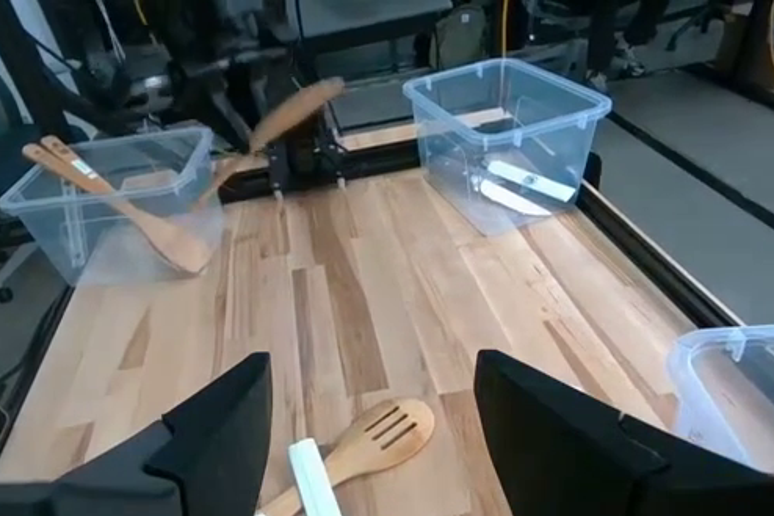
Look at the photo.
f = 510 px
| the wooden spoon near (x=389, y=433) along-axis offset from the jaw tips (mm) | 285 |
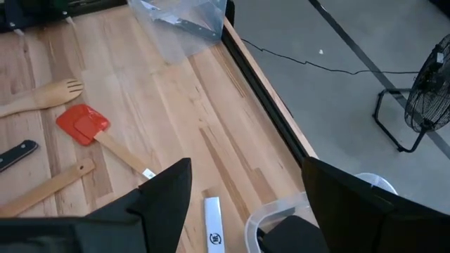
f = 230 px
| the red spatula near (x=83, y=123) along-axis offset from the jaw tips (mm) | 307 |
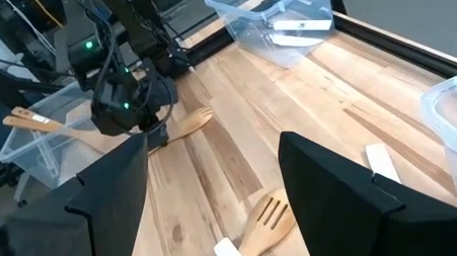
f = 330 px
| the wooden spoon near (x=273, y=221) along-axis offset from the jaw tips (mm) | 256 |
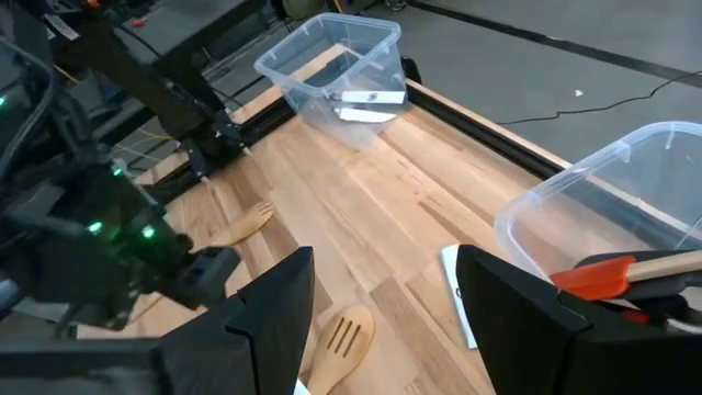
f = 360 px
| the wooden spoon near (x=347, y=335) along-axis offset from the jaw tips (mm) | 245 |
